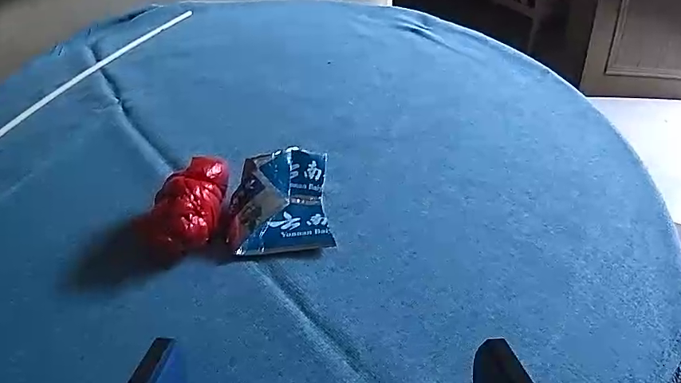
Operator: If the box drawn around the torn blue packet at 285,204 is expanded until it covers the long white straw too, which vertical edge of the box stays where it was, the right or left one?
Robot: right
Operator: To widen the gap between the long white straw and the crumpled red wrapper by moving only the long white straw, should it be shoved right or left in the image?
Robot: left
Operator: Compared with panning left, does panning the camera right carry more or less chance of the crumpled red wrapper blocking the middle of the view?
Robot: less
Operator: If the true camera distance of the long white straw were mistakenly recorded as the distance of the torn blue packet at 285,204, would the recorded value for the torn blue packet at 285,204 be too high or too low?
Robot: too high
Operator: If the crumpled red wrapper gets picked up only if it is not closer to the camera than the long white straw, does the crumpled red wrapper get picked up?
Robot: no
